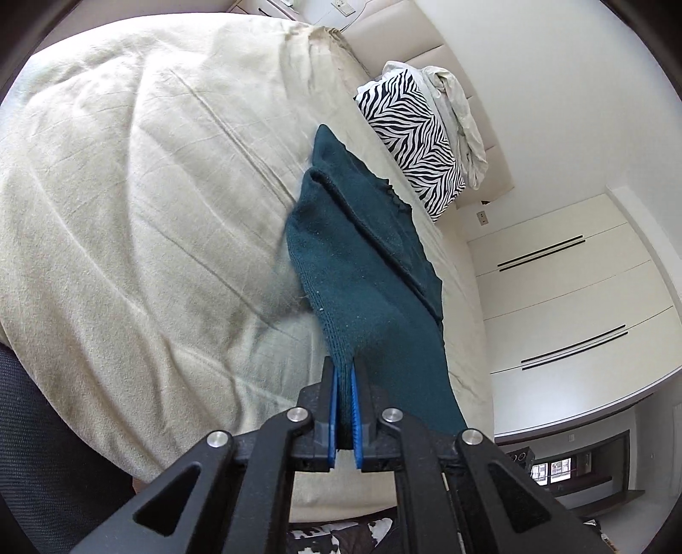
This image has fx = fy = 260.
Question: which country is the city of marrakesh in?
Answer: marrakesh is in morocco.

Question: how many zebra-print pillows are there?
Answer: just one

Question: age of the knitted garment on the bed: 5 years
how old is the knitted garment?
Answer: 5 years

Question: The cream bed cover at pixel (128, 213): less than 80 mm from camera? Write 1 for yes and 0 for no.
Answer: 0

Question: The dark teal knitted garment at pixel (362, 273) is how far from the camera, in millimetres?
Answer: ~337 mm

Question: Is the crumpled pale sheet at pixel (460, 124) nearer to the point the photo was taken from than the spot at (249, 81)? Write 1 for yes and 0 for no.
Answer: 0

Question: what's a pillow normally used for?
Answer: resting your head on

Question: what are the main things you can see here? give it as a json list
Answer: ["bed", "cream sheet", "dark teal knitted garment", "zebra-print pillow", "padded headboard", "white wardrobe", "black gripper"]

